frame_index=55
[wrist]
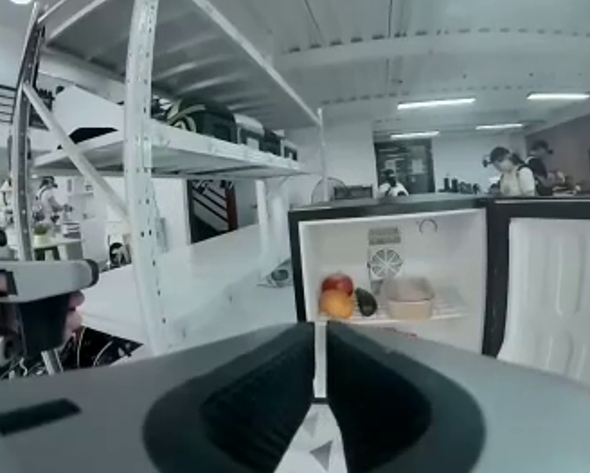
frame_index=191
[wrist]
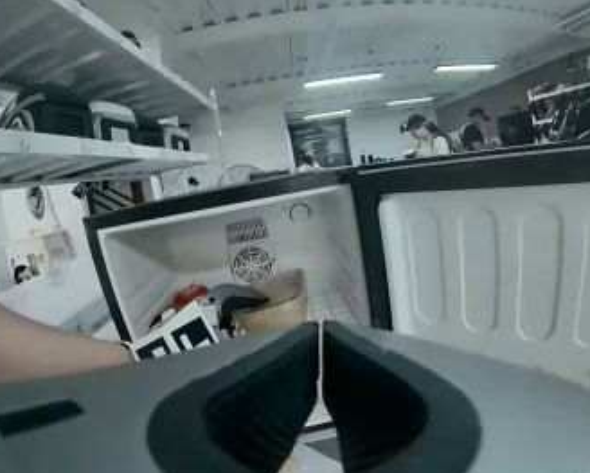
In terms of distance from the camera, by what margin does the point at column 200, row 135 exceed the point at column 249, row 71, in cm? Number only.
76

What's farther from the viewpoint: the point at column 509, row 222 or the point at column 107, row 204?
point at column 107, row 204

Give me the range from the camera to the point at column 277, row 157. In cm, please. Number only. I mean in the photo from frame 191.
474

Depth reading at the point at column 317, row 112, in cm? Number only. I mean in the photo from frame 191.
451

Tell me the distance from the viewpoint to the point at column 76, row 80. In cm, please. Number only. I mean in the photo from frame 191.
94

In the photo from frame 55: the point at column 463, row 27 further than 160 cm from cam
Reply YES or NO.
YES

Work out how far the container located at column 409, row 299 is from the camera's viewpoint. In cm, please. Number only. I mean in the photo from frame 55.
58

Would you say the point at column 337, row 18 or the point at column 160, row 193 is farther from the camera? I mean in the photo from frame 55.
point at column 160, row 193

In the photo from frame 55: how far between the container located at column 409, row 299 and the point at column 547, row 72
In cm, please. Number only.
473

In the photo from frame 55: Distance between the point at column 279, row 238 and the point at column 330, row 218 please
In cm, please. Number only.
109

